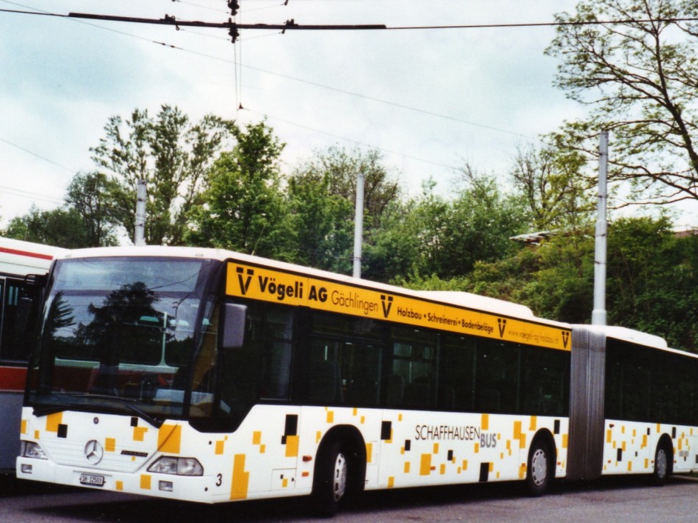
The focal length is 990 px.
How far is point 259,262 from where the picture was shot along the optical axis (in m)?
10.9

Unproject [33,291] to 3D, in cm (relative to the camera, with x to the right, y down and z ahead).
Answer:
(-400, 38, 1247)

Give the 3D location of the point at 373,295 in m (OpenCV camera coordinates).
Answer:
(0.32, 0.45, 12.86)

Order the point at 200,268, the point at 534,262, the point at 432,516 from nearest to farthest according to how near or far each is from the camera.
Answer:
the point at 200,268, the point at 432,516, the point at 534,262

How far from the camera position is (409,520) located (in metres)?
12.2

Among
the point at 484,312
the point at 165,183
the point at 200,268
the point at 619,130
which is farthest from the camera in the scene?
the point at 165,183

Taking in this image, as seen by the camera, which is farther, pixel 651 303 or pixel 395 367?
pixel 651 303

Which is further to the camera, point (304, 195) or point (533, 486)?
point (304, 195)

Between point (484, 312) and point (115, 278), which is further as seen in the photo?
point (484, 312)

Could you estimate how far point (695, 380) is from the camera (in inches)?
897

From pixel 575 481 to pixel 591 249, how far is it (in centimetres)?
1295

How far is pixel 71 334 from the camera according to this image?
34.9ft

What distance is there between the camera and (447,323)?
14.5m

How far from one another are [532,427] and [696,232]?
1704 centimetres

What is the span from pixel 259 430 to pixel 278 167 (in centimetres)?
3516

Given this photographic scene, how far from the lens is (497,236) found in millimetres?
56889

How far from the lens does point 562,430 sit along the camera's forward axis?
57.6 ft

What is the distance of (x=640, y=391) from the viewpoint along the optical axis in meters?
20.3

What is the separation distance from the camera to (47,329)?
1084cm

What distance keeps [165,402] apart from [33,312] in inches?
146

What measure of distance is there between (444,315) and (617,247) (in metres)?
19.2

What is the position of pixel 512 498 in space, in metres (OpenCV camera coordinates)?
(2.67, 3.87, 16.01)

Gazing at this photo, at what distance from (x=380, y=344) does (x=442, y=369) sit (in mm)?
1744
